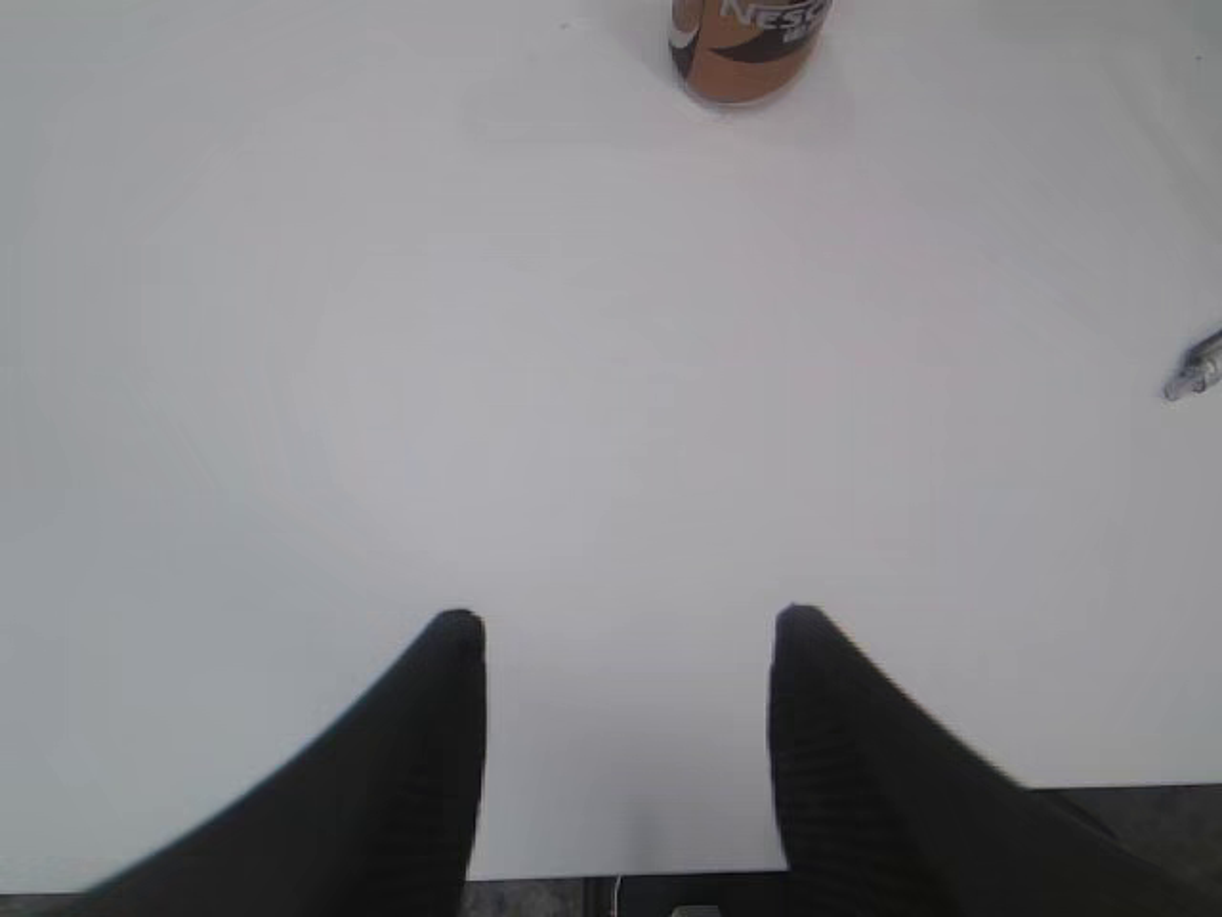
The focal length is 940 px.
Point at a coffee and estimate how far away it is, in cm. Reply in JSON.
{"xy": [749, 33], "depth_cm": 32.9}
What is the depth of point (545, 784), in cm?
32.4
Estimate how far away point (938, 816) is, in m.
0.074
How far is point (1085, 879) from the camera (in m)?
0.064
